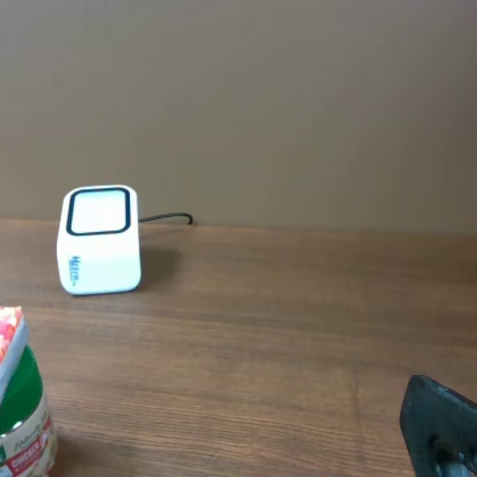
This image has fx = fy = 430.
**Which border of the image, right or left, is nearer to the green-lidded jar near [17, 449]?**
Left

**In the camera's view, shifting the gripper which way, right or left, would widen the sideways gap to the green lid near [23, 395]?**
Right

